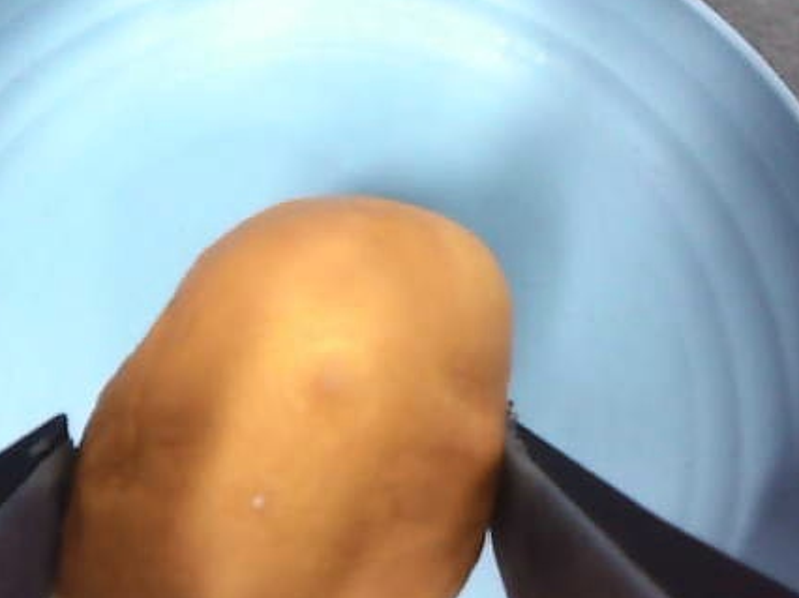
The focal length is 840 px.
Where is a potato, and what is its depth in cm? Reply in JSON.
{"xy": [295, 426], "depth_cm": 10.1}
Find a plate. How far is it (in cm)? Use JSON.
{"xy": [284, 32], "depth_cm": 17.1}
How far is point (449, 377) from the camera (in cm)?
11.1
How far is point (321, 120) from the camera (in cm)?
17.1
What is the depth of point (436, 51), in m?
0.170
